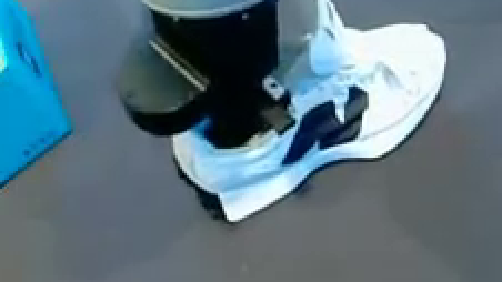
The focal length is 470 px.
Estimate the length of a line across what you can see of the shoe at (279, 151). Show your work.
Actual size ~ 23.2 cm
Opposite edges: (227, 218), (378, 29)
Size in the image = sqrt((378 - 227)**2 + (218 - 29)**2) = 242 px
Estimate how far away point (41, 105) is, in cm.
53.7
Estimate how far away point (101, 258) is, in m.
0.48
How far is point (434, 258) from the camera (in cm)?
38.2
